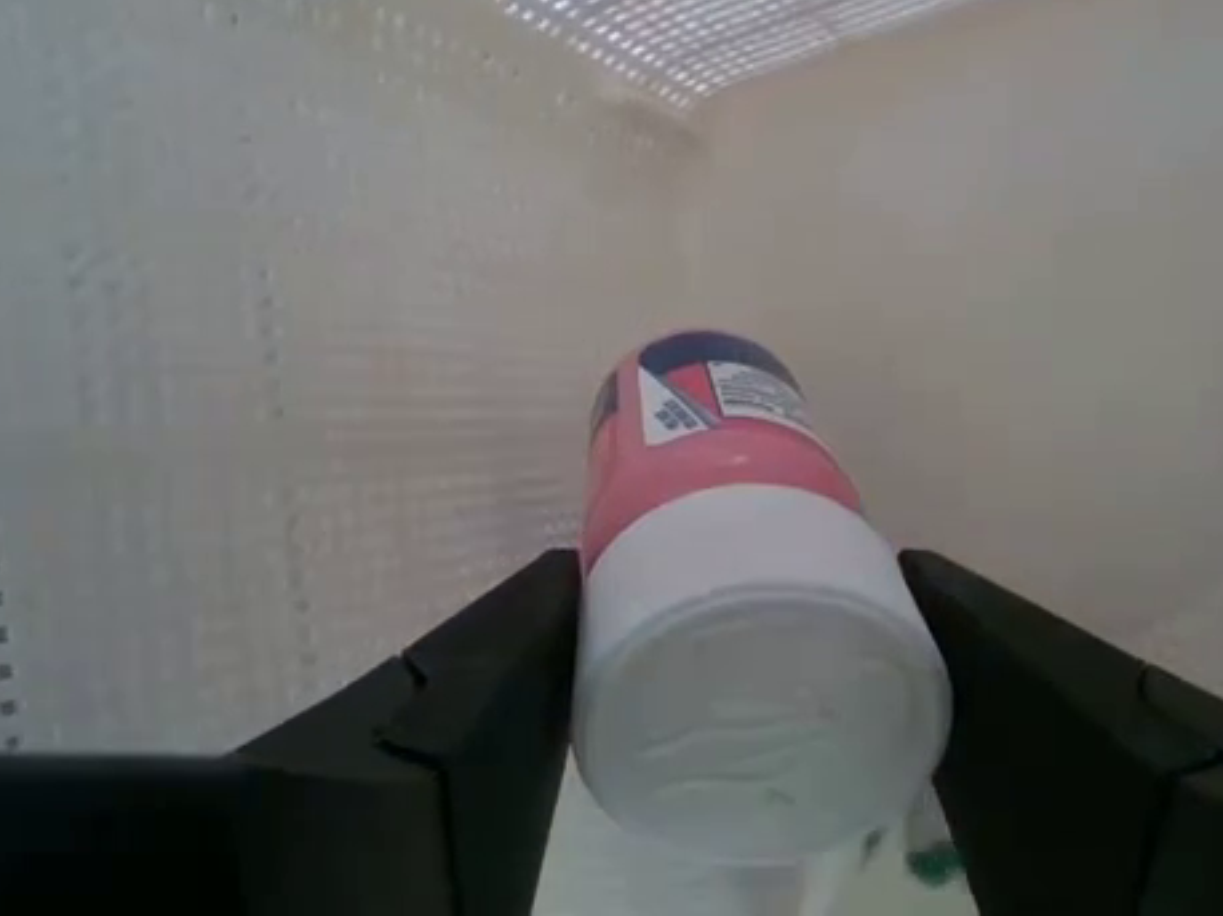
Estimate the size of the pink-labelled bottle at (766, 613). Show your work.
True size ≈ 6.5 cm
Endpoints: (755, 859), (778, 363)
Apparent size = √((778 - 755)² + (859 - 363)²) = 497 px
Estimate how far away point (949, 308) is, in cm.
16.6
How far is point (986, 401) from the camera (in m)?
0.164
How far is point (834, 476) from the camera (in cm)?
10.4
